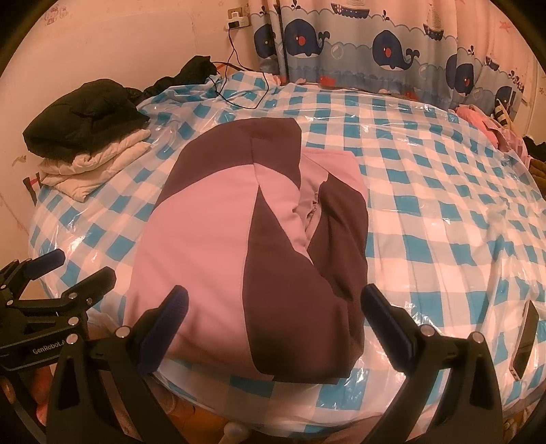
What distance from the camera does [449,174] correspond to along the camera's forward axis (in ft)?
1.47

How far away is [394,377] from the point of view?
0.597ft

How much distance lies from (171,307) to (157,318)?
12 mm

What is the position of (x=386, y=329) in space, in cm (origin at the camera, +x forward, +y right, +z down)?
(7.5, 4.9, 4.3)

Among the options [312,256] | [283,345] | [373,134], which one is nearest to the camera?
[283,345]

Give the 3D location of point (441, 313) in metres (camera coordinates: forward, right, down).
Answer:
(0.214, 0.242, 0.122)

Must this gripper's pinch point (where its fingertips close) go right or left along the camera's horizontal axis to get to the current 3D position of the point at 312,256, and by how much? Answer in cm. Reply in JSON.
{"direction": "right", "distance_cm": 3.6}

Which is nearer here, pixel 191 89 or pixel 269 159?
pixel 269 159

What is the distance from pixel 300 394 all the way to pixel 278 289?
158mm

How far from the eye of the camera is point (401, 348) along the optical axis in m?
0.06

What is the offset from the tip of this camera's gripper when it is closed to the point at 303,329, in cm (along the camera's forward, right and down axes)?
(1.0, 2.0, 3.6)

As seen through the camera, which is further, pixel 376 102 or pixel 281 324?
pixel 376 102

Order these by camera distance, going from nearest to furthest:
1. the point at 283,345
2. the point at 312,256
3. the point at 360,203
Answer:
the point at 283,345, the point at 312,256, the point at 360,203

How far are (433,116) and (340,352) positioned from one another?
90.6cm

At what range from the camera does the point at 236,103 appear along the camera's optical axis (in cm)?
71.5

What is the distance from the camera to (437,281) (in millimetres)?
251

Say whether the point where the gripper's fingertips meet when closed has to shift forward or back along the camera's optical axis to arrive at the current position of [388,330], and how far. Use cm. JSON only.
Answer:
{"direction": "back", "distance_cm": 5.6}

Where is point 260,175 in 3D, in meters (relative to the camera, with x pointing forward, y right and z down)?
(0.213, -0.014, -0.056)

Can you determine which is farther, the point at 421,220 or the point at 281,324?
the point at 421,220

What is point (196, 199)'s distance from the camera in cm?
21.2

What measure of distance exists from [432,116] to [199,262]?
3.025 feet

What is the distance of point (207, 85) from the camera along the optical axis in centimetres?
64.9

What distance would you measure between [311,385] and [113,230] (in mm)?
485

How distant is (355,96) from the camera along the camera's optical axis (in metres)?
0.67

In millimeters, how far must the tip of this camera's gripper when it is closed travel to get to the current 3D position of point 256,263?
39

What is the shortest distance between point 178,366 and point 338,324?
0.746ft

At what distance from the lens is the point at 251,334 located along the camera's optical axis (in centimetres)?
14.1
